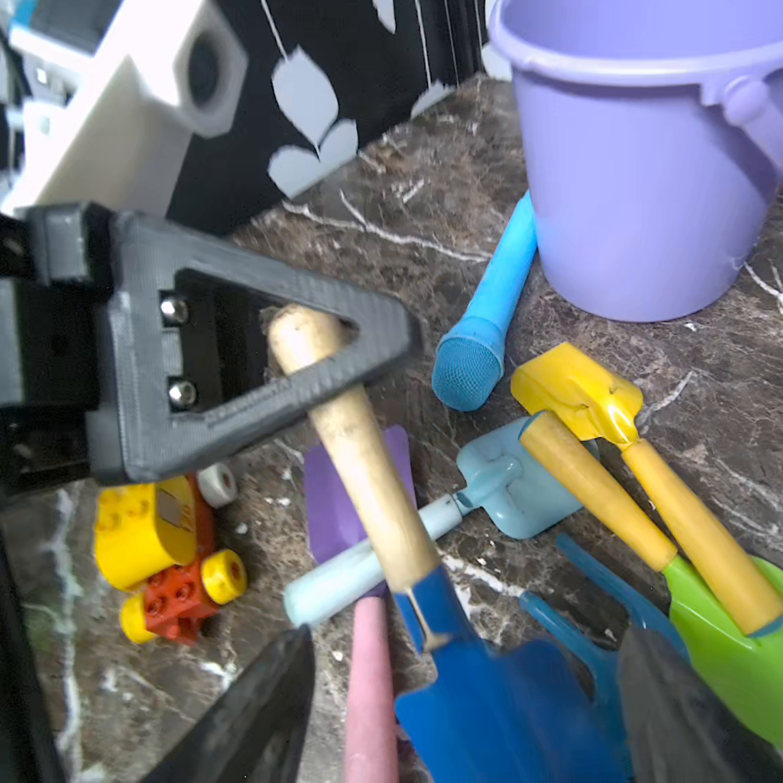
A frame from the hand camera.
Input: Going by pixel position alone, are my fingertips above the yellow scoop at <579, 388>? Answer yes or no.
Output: No.
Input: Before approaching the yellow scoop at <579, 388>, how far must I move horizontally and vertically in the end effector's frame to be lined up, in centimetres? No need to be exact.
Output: Right 7 centimetres, then down 5 centimetres.
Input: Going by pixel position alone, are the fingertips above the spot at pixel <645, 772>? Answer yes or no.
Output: Yes.
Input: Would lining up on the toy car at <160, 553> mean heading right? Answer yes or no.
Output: No.
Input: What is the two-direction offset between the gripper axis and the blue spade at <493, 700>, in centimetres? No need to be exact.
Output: Right 1 centimetre, then down 5 centimetres.
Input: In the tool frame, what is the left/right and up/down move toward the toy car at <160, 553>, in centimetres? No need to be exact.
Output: Move the gripper 16 centimetres to the left and 10 centimetres down.
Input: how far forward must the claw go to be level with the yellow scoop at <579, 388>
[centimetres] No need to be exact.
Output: 21 centimetres.
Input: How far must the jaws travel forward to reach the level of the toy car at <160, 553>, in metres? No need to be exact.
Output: 0.12 metres.
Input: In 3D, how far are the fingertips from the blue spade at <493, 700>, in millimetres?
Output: 51 millimetres.
